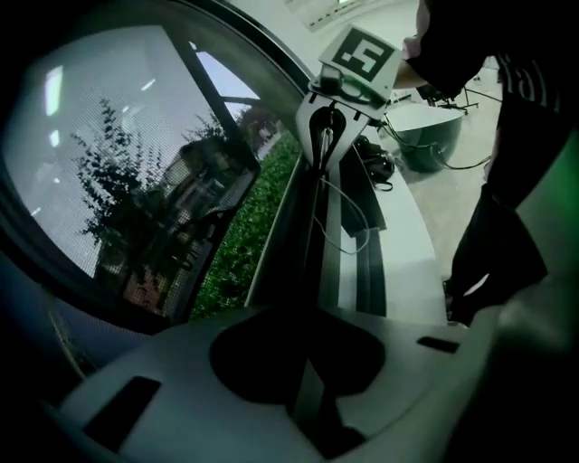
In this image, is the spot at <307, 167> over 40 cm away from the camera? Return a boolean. false
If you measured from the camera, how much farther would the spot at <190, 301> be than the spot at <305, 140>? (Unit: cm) About 14.2 cm.
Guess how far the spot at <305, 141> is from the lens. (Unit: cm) The depth is 17.2 cm.
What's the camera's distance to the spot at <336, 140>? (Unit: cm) Estimated at 16.2 cm.
